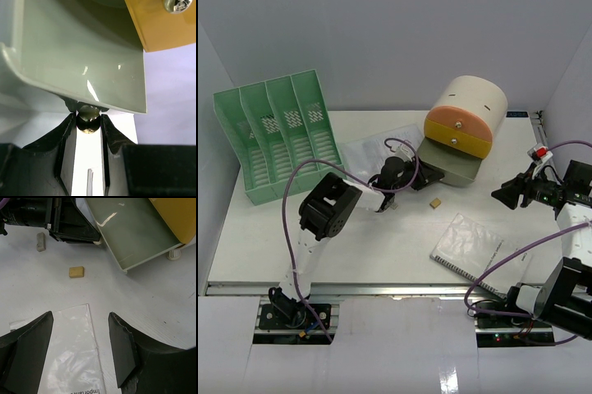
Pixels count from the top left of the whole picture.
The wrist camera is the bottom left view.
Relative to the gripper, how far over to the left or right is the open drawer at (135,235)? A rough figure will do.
Right 4 inches.
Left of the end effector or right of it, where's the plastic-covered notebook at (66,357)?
Left.
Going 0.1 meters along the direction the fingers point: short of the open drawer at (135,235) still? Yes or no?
Yes.
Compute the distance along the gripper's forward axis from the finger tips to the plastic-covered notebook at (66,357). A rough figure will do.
1 inch.
